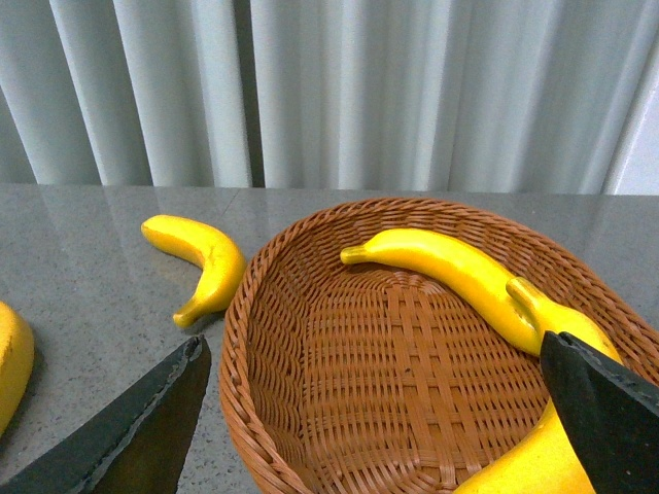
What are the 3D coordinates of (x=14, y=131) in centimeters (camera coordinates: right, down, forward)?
(-47.7, -18.3, 61.4)

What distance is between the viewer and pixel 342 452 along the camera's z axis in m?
0.23

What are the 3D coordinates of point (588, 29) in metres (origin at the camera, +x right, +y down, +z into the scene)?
(0.337, -0.291, 0.531)

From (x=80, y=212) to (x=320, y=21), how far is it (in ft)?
1.34

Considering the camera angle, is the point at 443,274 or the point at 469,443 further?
the point at 443,274

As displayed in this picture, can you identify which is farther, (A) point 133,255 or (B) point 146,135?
(B) point 146,135

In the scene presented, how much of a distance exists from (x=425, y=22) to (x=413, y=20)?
17 millimetres

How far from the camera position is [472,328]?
329 mm

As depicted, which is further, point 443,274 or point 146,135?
point 146,135

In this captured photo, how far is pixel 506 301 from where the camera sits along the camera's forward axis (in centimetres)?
30.4

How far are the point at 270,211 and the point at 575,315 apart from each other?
1.278ft

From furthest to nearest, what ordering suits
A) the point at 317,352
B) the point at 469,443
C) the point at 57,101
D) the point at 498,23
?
the point at 57,101 → the point at 498,23 → the point at 317,352 → the point at 469,443

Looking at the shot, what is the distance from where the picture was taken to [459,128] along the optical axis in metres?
0.61

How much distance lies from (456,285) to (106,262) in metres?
0.35

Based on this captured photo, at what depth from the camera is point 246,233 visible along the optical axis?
0.49 m

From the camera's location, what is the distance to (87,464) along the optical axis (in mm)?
61

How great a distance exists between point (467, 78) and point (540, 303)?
1.345 ft

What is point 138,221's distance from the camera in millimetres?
520

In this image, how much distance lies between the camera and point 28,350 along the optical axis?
0.29 m

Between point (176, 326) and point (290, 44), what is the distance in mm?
401

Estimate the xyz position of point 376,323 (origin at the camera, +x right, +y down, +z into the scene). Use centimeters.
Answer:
(3.7, 5.8, 33.4)

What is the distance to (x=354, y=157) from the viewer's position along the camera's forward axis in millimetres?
613

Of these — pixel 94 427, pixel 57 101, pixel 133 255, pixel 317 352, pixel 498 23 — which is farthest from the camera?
pixel 57 101
